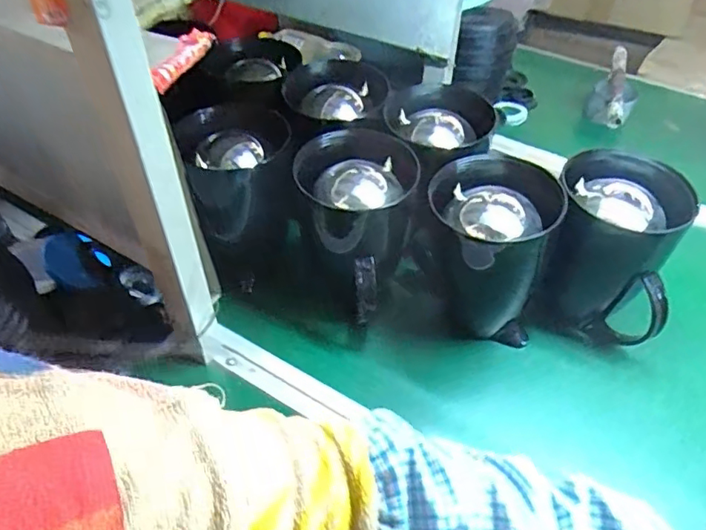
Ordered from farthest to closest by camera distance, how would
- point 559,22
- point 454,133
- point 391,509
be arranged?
point 559,22, point 454,133, point 391,509

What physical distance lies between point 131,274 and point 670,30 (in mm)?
1572

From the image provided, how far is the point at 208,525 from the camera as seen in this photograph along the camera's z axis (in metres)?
0.234

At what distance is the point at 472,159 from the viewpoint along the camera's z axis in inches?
23.55

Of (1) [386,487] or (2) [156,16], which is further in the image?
(2) [156,16]

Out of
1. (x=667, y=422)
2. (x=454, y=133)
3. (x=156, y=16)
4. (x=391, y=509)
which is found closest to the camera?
(x=391, y=509)

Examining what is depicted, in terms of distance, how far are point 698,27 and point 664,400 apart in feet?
4.480

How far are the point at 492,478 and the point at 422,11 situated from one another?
0.783 metres

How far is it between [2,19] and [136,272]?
29.4 centimetres

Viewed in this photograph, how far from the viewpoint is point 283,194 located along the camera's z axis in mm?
627

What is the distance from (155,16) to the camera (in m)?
0.546

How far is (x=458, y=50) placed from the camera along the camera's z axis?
0.916m

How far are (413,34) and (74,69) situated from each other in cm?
65.0

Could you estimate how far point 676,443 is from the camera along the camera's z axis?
60.4 cm

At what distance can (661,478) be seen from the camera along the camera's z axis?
60.3 cm

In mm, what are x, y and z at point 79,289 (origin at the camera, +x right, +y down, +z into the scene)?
(-321, 28, 660)

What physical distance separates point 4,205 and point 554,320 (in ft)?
2.395

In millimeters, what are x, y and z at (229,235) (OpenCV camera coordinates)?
(-151, -36, 687)

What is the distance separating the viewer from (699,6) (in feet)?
4.866

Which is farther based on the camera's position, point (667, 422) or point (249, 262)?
point (249, 262)

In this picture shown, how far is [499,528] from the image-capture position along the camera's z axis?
0.307 metres

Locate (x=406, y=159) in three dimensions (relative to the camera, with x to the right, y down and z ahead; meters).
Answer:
(0.058, -0.115, 0.612)

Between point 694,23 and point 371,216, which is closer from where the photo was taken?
point 371,216
